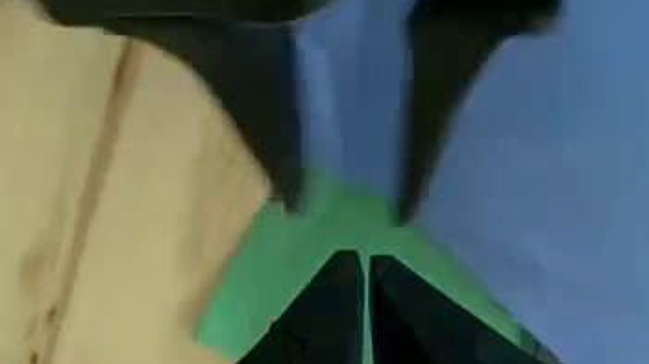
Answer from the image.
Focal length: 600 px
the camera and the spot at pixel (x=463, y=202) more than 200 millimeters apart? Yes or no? Yes.
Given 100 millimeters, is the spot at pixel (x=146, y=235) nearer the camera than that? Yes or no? No.
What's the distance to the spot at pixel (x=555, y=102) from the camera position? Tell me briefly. The camera is 239 millimeters from the spot at pixel (x=555, y=102).
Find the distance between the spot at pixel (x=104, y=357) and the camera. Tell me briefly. 254 millimeters.
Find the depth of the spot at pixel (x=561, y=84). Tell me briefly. Its depth is about 239 millimeters.
